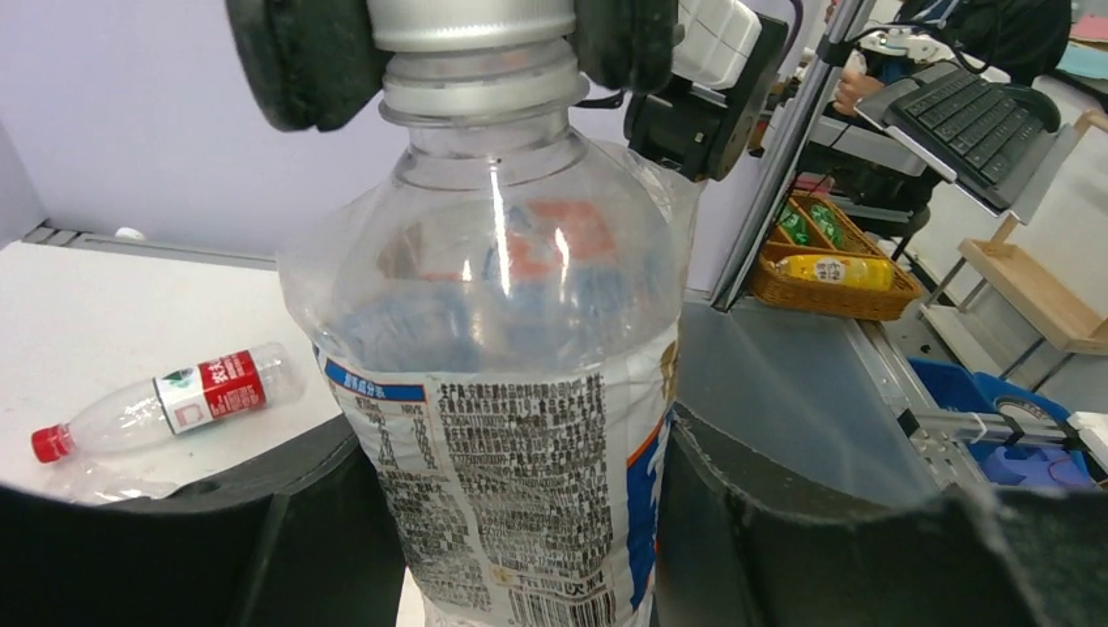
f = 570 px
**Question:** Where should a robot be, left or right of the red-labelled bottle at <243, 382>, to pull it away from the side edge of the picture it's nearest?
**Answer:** right

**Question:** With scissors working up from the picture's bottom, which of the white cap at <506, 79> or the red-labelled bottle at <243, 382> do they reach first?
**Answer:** the red-labelled bottle

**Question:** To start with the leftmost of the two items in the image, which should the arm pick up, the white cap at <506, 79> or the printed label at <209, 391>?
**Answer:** the printed label

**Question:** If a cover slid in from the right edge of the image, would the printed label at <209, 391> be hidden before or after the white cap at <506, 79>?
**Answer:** after

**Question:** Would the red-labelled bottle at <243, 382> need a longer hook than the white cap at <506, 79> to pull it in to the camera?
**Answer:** yes

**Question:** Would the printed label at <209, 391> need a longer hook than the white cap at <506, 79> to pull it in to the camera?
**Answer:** yes

